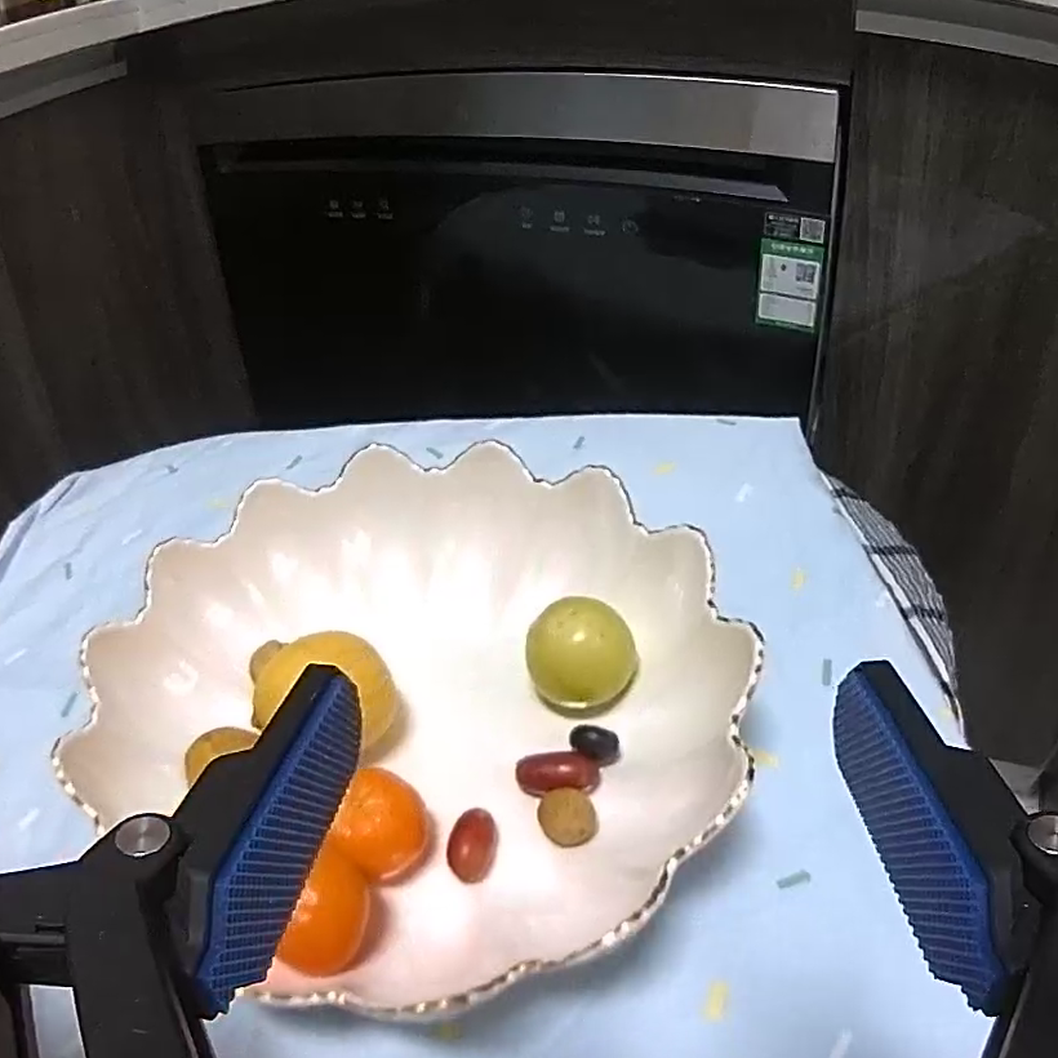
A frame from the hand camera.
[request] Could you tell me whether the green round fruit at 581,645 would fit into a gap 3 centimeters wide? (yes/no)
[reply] no
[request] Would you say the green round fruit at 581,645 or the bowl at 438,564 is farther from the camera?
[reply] The bowl is the more distant one.
